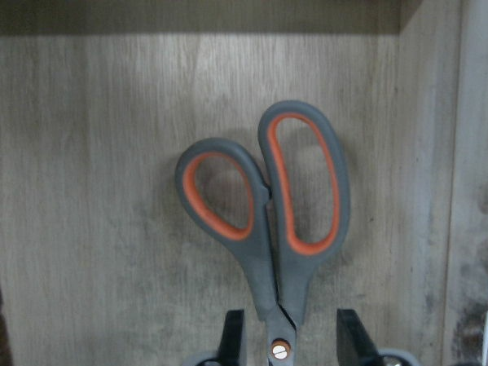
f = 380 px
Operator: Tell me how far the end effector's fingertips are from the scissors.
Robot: ~0.038 meters.
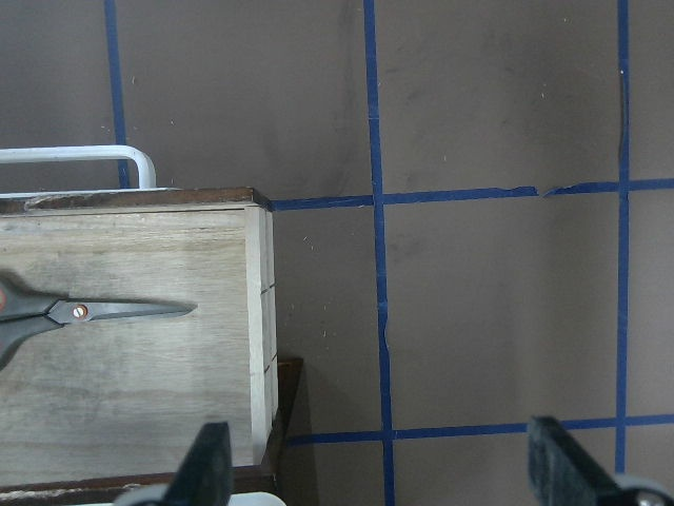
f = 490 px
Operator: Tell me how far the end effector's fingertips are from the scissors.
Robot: ~0.310 meters.
